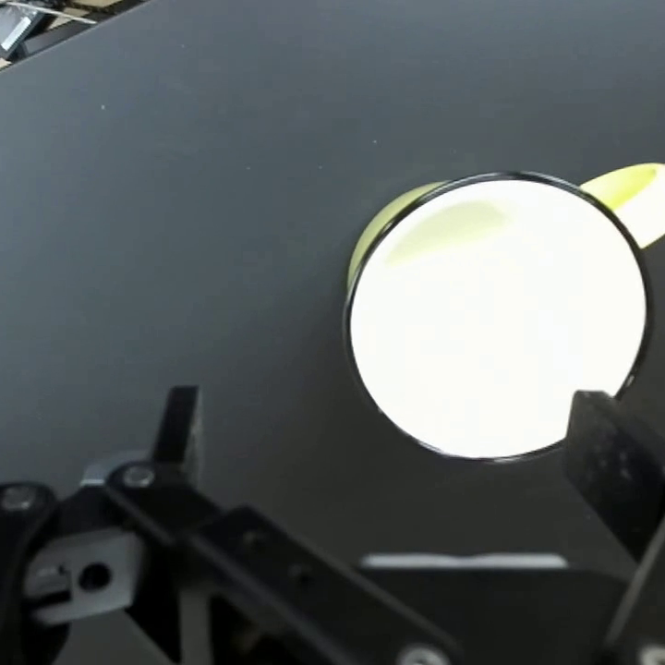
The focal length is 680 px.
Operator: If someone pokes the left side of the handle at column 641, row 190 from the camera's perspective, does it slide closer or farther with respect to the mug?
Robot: Farther
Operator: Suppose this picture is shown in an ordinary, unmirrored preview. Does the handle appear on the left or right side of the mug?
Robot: Right
